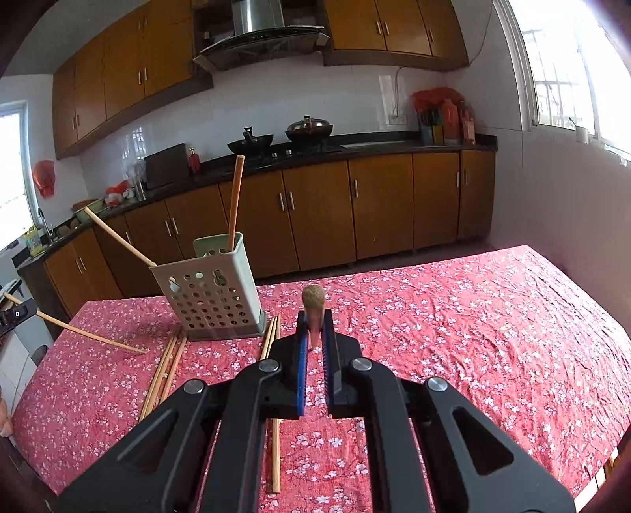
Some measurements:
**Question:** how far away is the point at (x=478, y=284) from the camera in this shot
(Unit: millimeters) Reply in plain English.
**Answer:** The camera sees the point at (x=478, y=284) at a depth of 366 millimeters.

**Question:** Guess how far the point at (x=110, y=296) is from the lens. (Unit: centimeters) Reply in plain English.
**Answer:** From where the picture was taken, the point at (x=110, y=296) is about 138.9 centimeters away.

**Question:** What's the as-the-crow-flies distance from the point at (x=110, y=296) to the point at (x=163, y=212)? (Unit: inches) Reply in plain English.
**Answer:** The estimated distance from the point at (x=163, y=212) to the point at (x=110, y=296) is 35.0 inches.

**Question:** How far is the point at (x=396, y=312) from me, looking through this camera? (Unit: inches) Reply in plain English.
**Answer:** The depth of the point at (x=396, y=312) is 13.7 inches.

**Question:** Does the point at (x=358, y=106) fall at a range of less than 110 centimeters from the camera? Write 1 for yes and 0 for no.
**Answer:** 0

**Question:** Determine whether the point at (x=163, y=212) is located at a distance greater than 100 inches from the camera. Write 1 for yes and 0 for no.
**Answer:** 0

